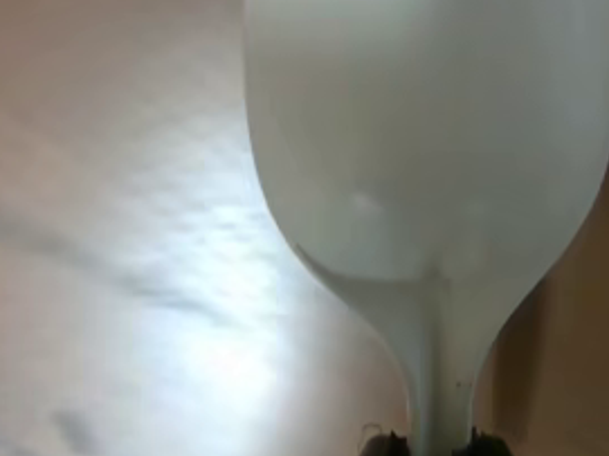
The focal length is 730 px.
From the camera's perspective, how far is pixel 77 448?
208 millimetres

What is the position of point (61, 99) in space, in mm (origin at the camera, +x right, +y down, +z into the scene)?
(-53, -29, 173)

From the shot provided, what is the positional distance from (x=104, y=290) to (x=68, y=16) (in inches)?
2.57

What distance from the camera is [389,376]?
191 millimetres

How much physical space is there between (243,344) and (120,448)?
47mm

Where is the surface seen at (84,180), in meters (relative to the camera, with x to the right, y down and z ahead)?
(-0.050, -0.011, 0.179)

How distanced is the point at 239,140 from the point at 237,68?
0.016 meters

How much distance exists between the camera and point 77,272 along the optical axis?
7.41 inches

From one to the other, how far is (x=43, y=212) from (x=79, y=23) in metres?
0.046

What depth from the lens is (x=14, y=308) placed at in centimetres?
19.4

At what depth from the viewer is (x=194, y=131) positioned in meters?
0.172

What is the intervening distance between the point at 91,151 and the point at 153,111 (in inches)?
0.71

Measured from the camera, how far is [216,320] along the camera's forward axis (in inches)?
7.45

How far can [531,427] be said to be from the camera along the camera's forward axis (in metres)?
0.192

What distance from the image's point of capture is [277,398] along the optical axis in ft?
0.643

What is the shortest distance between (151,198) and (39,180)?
2.6 cm

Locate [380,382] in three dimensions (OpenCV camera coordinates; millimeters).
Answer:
(20, 41, 192)

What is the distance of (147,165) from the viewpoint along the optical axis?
176 millimetres
